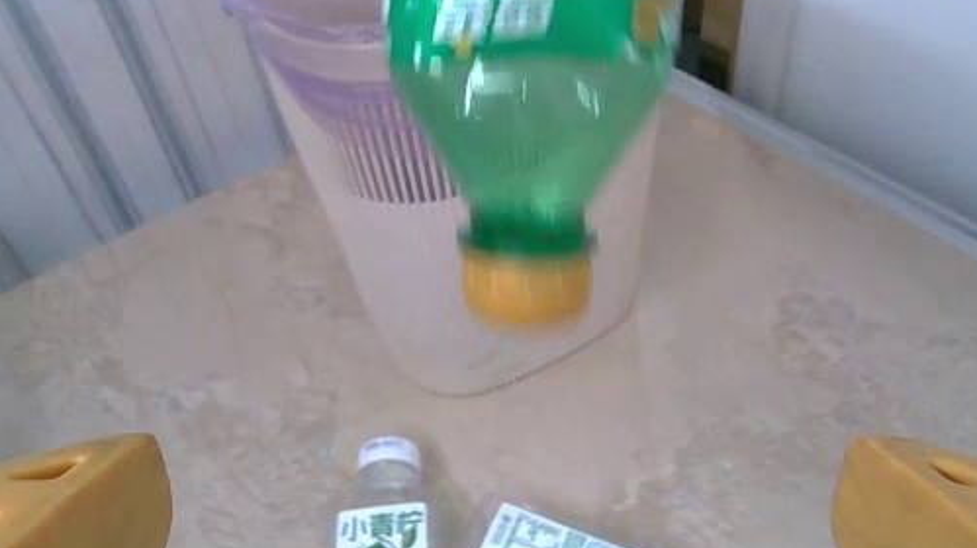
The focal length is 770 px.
**Question:** In the left-right direction, how far is the hanging bottle at x=539, y=2 from the fingers?
**Answer:** 6 millimeters to the right

**Question:** Forward gap along the approach axis between gripper tips and the hanging bottle at x=539, y=2?
**Answer:** Roughly 71 millimeters

**Question:** End effector frame, image vertical: up or down toward the hanging bottle at x=539, y=2?
**Answer:** Up

